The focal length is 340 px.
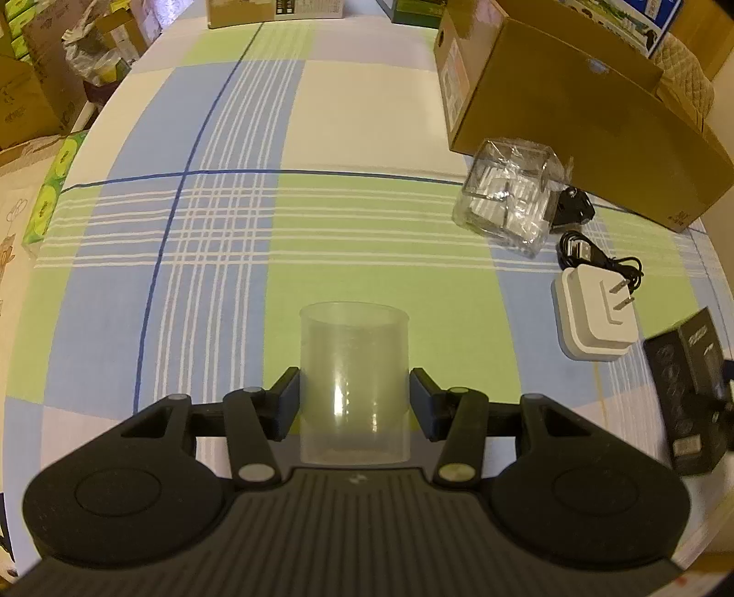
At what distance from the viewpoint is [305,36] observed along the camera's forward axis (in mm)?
323

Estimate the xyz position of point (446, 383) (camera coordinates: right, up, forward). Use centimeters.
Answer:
(4.8, -5.0, 17.9)

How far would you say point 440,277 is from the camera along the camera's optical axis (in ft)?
0.683

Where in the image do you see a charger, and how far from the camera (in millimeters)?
(592, 317), 178 millimeters

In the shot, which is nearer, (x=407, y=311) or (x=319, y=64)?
(x=407, y=311)

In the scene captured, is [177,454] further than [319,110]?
No

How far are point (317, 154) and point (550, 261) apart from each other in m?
0.191

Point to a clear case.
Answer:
(509,197)

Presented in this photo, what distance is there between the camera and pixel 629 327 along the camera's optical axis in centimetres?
17.9

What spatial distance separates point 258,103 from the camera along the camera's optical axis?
258 millimetres

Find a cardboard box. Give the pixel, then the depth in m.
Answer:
(573, 115), 0.195 m

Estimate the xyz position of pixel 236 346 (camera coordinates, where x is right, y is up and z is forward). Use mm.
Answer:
(-65, -29, 173)

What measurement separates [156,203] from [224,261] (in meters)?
0.076

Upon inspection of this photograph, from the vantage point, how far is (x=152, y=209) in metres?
0.203

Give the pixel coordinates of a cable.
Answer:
[596, 257]

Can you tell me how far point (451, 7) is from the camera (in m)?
0.268

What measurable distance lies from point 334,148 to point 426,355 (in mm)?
166

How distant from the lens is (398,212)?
22.6 centimetres

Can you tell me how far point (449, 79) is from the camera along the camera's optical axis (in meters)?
0.267

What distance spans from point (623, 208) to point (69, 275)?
0.496m

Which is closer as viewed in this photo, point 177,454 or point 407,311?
point 177,454

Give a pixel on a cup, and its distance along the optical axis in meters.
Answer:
[353,381], 0.131 meters
